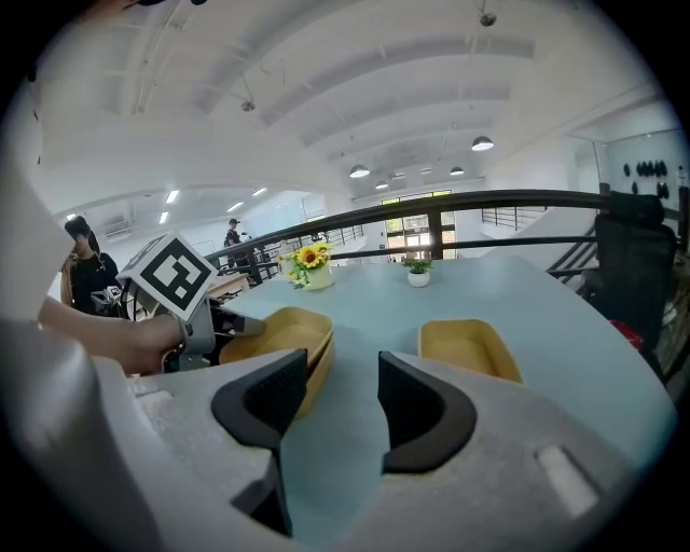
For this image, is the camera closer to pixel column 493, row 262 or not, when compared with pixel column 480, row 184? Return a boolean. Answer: True
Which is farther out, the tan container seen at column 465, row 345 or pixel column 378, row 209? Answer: pixel column 378, row 209
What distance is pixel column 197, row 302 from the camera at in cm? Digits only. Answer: 12
